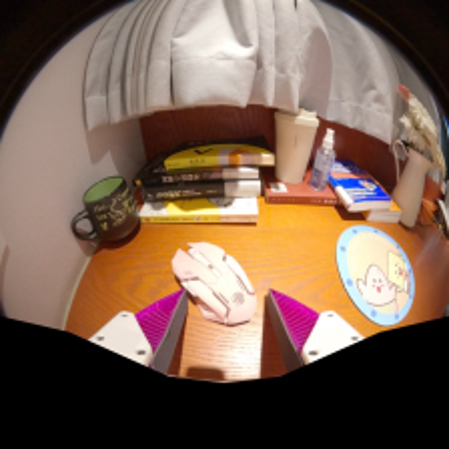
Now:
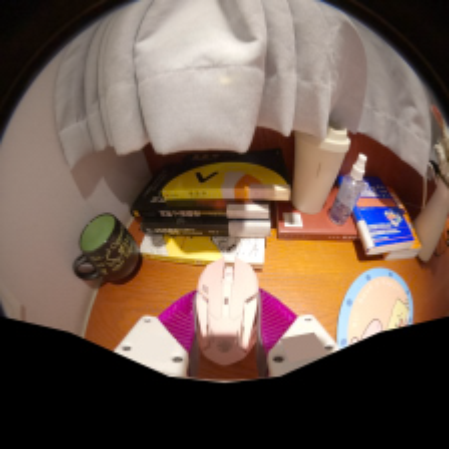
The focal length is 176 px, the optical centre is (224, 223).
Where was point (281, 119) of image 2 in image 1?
[266, 95]
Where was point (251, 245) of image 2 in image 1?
[245, 202]
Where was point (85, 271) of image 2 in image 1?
[82, 233]
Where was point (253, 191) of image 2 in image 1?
[244, 157]
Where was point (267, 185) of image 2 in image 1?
[255, 153]
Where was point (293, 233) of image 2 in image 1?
[280, 197]
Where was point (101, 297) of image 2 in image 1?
[93, 265]
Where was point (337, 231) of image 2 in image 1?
[318, 195]
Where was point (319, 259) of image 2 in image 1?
[306, 217]
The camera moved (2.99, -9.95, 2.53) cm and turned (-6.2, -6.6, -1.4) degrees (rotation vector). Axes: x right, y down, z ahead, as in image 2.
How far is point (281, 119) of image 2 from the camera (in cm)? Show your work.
In image 1: (266, 95)
Lens distortion: too large to triangulate
Depth by eye ≈ 13.7 cm
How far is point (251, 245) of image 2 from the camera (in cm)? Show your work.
In image 1: (245, 202)
Lens distortion: small
With the camera's turn undone = (245, 202) rotated by (6.2, 6.6, 1.4) degrees = (267, 182)
Parallax in y = 182 − 245 = -63 px
Pixels from centre = 182 − 223 = -41 px
Depth = (focal length × move down − pixels from centre × move ahead) ÷ parallax = (176 × (-9.95) − (-41) × 2.53) ÷ (-63) = (-1751.2 − (-103.73)) ÷ (-63) = -1647.47 ÷ (-63) = 26.2 cm
